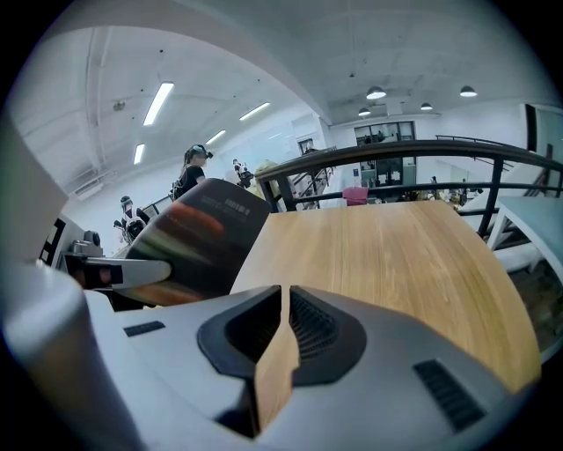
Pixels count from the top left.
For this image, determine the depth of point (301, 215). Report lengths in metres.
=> Looks like 0.68 m.
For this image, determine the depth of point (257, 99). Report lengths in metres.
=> Looks like 3.54 m.
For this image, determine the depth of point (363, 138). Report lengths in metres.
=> Looks like 5.17 m.
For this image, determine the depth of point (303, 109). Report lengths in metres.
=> Looks like 3.76 m.
